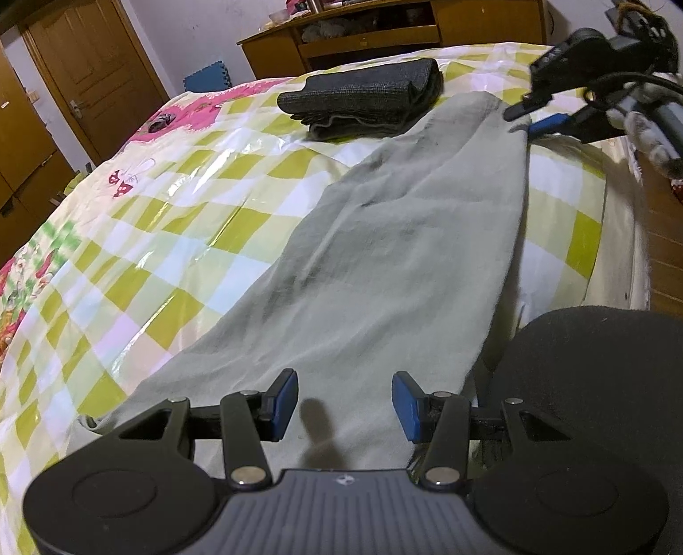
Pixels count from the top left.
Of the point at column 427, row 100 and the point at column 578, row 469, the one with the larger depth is the point at column 427, row 100.
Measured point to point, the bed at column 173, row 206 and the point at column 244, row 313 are 28.7 centimetres apart.
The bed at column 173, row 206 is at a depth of 43.0 centimetres.
